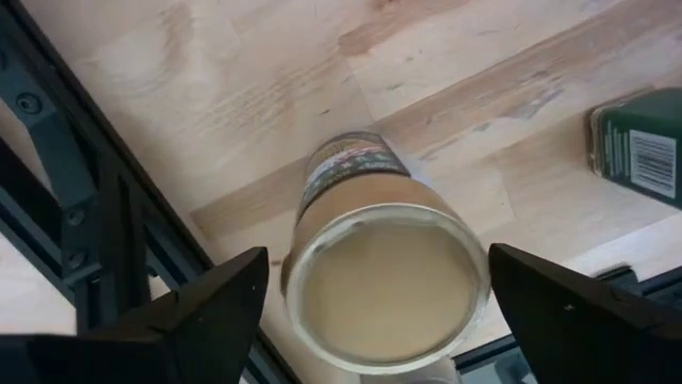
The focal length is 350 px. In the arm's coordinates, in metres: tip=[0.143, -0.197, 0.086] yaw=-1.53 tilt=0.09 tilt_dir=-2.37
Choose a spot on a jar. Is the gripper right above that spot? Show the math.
Jar: pixel (379, 266)
Going straight down, the gripper lands at: (375, 255)
Offset right in the picture ≈ -0.001 m
Offset up in the picture ≈ 0.005 m (measured in the arm's xy plane; from this camera angle, the point appears below the landing spot)
Picture right, in the arm's axes = (cos(yaw), sin(yaw)) = (cos(-1.53), sin(-1.53)) = (0.041, -0.999)
Picture up, in the arm's axes = (-sin(yaw), cos(yaw)) = (0.999, 0.041)
Move = offset right × picture right + offset up × picture up = -0.001 × (0.041, -0.999) + 0.005 × (0.999, 0.041) = (0.005, 0.001) m
Target = tip + move = (0.143, -0.197) + (0.005, 0.001) = (0.148, -0.196) m
Distance to move = √(0.005² + 0.001²) = 0.005 m
Lined up (within 0.02 m)? 0.005 < 0.02, so yes
